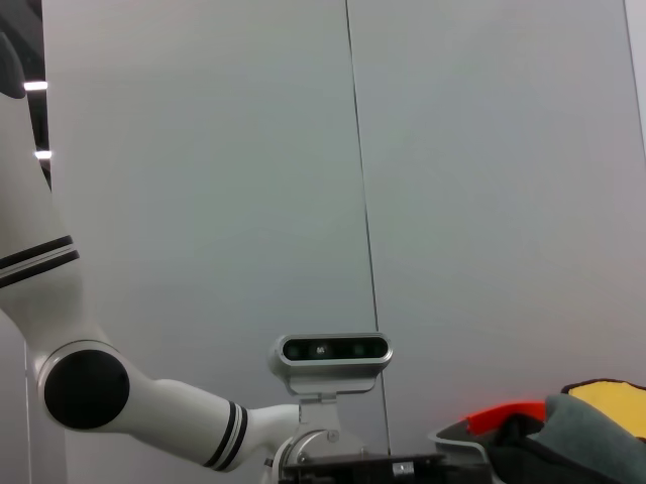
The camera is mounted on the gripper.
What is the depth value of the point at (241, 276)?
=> 76.4 cm
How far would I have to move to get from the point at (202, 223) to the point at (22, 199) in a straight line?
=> 33.4 cm
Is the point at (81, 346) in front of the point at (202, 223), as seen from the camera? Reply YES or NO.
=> YES
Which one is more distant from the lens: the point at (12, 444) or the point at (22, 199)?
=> the point at (12, 444)
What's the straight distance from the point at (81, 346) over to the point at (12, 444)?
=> 249.6 cm
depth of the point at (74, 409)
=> 43.1 cm
